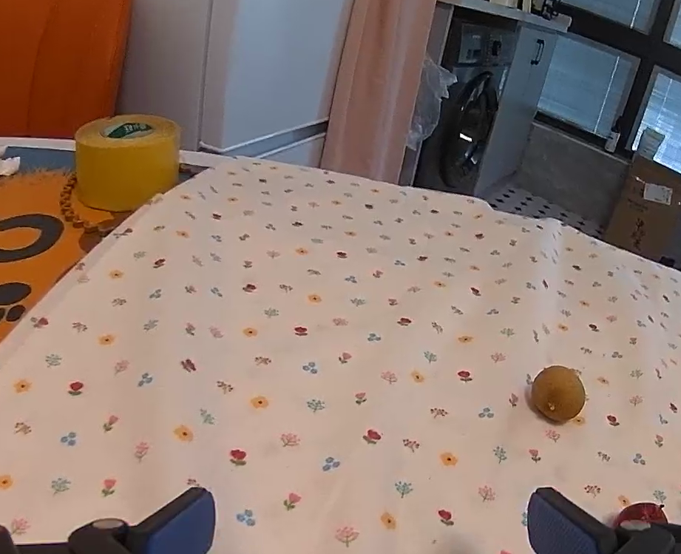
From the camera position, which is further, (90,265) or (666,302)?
(666,302)

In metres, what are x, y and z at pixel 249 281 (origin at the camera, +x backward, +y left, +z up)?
(-0.311, 0.051, -0.002)

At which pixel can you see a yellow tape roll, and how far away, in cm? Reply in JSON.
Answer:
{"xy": [126, 160], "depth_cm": 35.7}

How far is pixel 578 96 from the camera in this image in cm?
250.4

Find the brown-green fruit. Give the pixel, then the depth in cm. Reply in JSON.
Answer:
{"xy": [557, 394], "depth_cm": 24.4}

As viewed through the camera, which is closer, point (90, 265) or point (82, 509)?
point (82, 509)

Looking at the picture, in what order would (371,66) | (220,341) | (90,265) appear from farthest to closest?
1. (371,66)
2. (90,265)
3. (220,341)

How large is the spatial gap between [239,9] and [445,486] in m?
0.792

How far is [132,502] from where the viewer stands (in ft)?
0.575

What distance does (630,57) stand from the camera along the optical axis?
2.281m

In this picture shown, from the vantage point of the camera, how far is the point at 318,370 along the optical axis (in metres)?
0.256

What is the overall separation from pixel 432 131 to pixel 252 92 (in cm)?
80.1

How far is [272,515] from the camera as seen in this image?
0.185 meters

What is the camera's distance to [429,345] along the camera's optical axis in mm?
285

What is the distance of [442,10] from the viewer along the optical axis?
138.1 cm

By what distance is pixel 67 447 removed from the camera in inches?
7.52

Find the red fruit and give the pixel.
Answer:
(639,512)

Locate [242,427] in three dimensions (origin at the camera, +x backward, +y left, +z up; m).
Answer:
(-0.218, 0.041, -0.061)

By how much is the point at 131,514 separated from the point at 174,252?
6.17 inches

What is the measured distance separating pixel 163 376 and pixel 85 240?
162 millimetres
